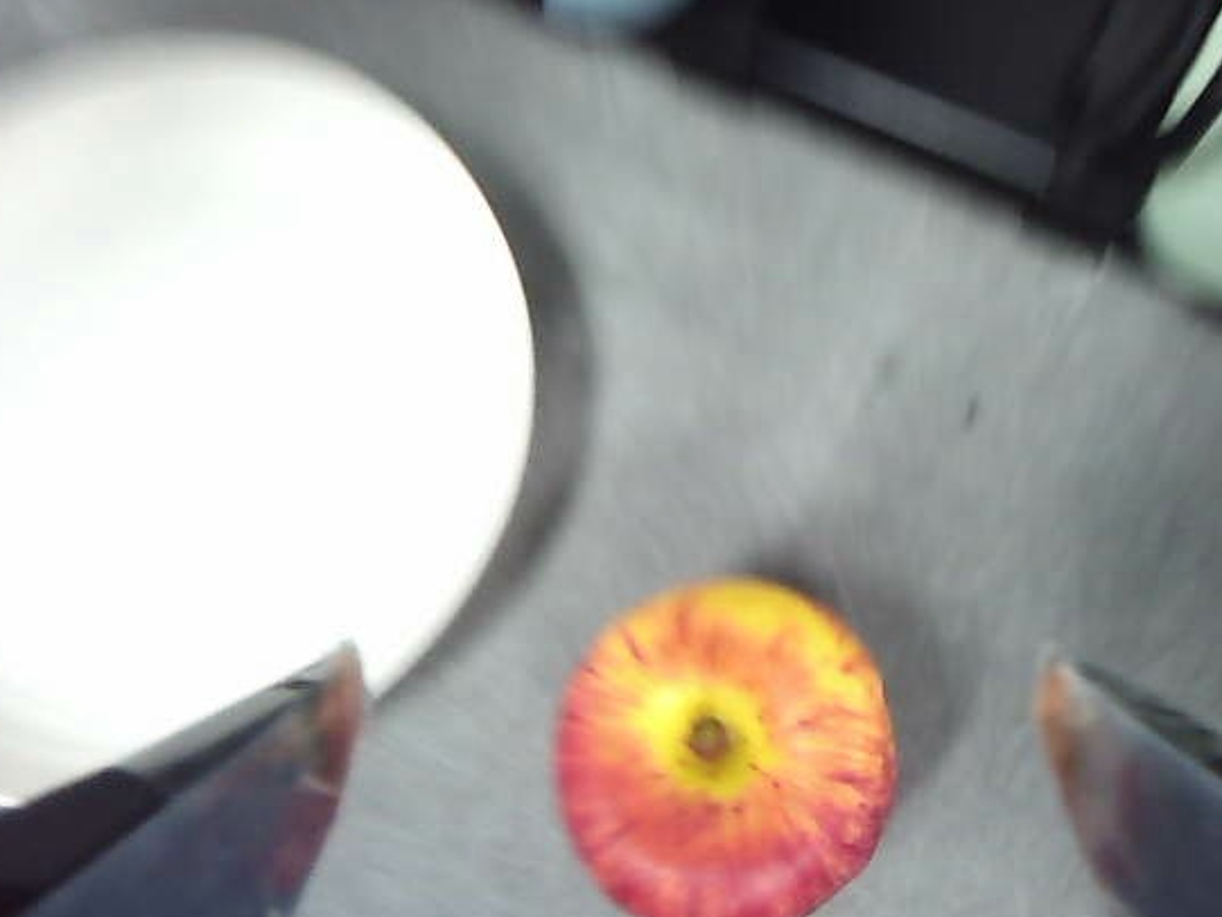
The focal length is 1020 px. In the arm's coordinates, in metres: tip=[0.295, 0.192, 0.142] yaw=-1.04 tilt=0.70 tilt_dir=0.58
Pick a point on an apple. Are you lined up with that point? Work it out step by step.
Apple: at (726, 753)
Where the gripper would land if lowered vertically: (715, 720)
Gap right in the image ≈ 0.002 m
Gap up in the image ≈ -0.006 m
Image right, in the arm's axes = (cos(yaw), sin(yaw)) = (cos(-1.04), sin(-1.04)) = (0.506, -0.862)
Image up, in the arm's axes = (-sin(yaw), cos(yaw)) = (0.862, 0.506)
Move = gap right * image right + gap up * image up = 0.002 * (0.506, -0.862) + (-0.006) * (0.862, 0.506) = (-0.004, -0.005) m
Goal = tip + move = (0.295, 0.192) + (-0.004, -0.005) = (0.291, 0.187) m
Distance to move = sqrt((-0.004)^2 + (-0.005)^2) = 0.006 m
Lined up (within 0.02 m)? 0.006 < 0.02, so yes
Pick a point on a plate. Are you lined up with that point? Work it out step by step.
Plate: at (217, 391)
Where the gripper would land if lowered vertically: (715, 720)
Gap right in the image ≈ -0.137 m
Gap up in the image ≈ 0.092 m
Image right, in the arm's axes = (cos(yaw), sin(yaw)) = (cos(-1.04), sin(-1.04)) = (0.506, -0.862)
Image up, in the arm's axes = (-sin(yaw), cos(yaw)) = (0.862, 0.506)
Move = gap right * image right + gap up * image up = -0.137 * (0.506, -0.862) + 0.092 * (0.862, 0.506) = (0.010, 0.165) m
Goal = tip + move = (0.295, 0.192) + (0.010, 0.165) = (0.305, 0.357) m
Distance to move = sqrt(0.010^2 + 0.165^2) = 0.165 m
Lined up (within 0.02 m)? 0.165 >= 0.02, so no
